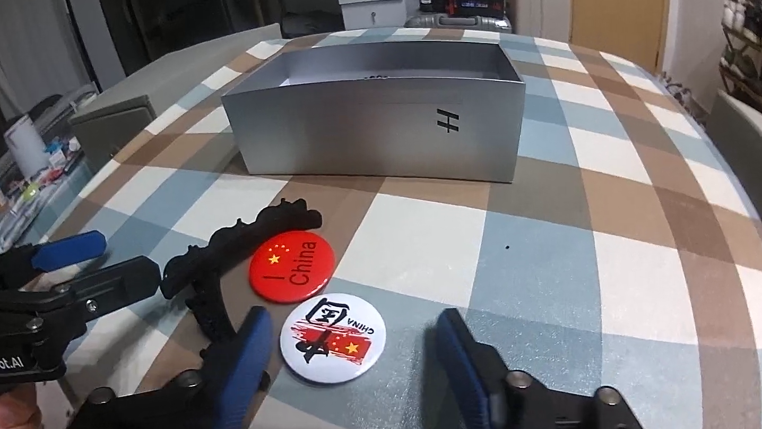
- gripper opening for the glossy round red badge seen at (293, 271): 4.4 centimeters
- camera depth of the glossy round white badge seen at (332, 345): 12.0 centimeters
